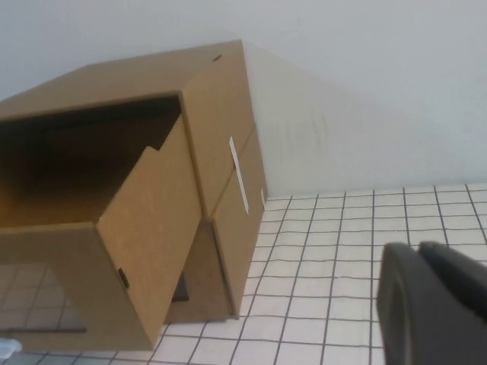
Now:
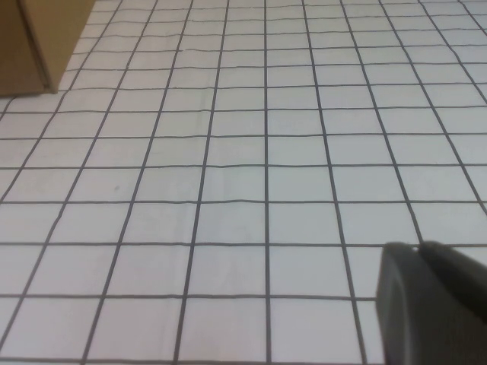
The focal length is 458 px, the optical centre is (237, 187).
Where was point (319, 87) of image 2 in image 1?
hidden
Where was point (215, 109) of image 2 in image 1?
[373, 346]
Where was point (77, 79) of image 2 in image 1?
[253, 305]
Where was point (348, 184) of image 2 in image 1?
out of view
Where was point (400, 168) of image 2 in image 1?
out of view
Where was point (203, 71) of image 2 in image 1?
[358, 301]
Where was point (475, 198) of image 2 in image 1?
out of view
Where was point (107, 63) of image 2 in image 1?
[275, 289]
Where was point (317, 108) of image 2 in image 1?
hidden
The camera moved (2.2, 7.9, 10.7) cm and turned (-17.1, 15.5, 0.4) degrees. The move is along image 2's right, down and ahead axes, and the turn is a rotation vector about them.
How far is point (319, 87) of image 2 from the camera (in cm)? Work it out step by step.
Match in image 1: hidden, so can't triangulate
Depth ≈ 42.0 cm
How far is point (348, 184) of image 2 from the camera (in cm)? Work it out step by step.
Match in image 1: out of view, so can't triangulate
Depth ≈ 32.3 cm
